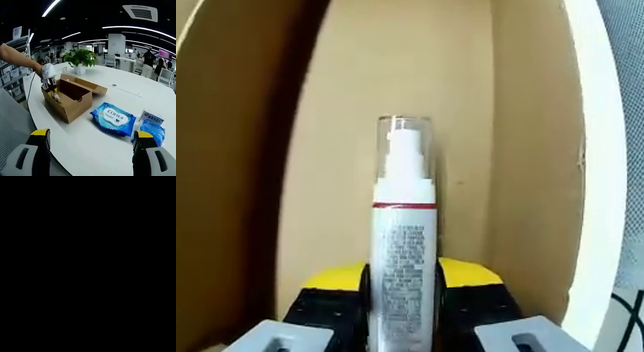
The camera sees the open cardboard shoe box seen at column 407, row 42 at a depth of 15.8 cm.
The distance between the lens and the white spray bottle seen at column 405, row 273 is 9.9 cm.
A string stretched from pixel column 198, row 224 to the open cardboard shoe box seen at column 407, row 42 would measure 16.8 cm.
A string stretched from the white spray bottle seen at column 405, row 273 to pixel column 383, row 265 would measure 0.9 cm.
Pixel column 222, row 211 lies at a distance from pixel column 310, row 42 of about 12.6 cm.
The distance from the camera to pixel column 286, row 117 is 15.1 cm.
Pixel column 210, row 171 appears at a camera distance of 9.9 cm.
